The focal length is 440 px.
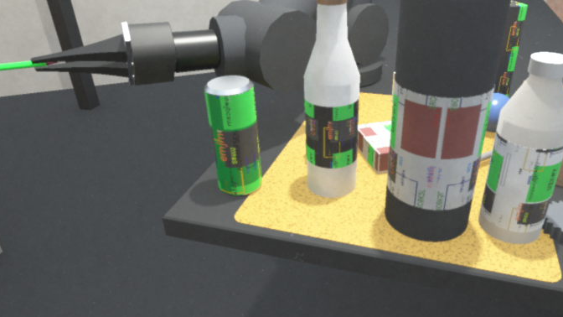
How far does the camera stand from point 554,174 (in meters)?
0.385

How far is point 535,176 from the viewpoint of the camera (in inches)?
15.06

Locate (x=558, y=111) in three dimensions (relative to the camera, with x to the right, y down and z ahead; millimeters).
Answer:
(235, -39, 358)

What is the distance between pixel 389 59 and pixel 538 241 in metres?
0.596

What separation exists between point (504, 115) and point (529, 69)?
0.044m

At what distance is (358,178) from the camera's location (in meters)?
0.541

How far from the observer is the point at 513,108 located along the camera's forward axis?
377 millimetres

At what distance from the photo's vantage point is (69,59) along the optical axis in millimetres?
516

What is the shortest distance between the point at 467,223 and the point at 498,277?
0.067 meters

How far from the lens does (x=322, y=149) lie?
48.0cm

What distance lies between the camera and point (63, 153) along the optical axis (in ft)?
8.323

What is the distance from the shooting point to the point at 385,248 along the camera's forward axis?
0.429 metres

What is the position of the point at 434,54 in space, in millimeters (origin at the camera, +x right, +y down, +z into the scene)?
(123, -83, 343)

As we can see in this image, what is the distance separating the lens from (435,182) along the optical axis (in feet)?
1.305

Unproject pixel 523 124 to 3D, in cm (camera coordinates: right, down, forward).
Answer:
(20.9, -2.9, 36.8)
